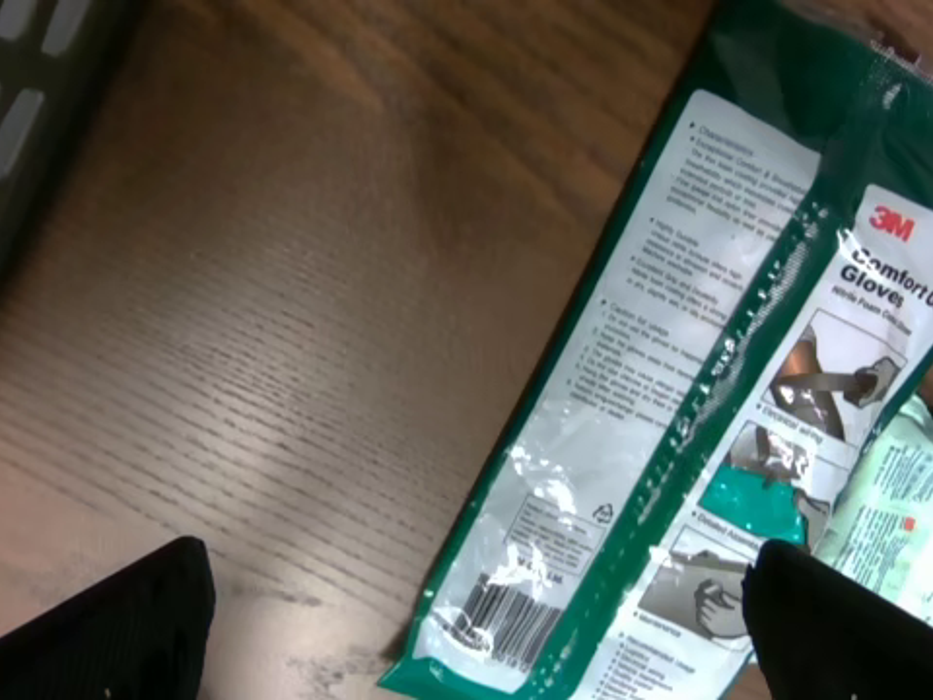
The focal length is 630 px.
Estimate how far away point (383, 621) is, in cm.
26.2
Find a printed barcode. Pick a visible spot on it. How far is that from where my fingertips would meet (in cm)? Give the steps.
Where the fingertips would meet: at (469, 574), depth ≈ 9.5 cm
Printed barcode: at (506, 623), depth ≈ 25.1 cm
Ahead = object depth - fingertip depth = 25.1 - 9.5 = 15.6 cm
Right of the fingertips ≈ 1.3 cm
Down from the fingertips ≈ 7.5 cm
Distance = √(ahead² + right² + down²) = √(15.6² + 1.3² + 7.5²) = 17.4 cm
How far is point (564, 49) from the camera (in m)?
0.218
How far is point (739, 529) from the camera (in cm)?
24.3
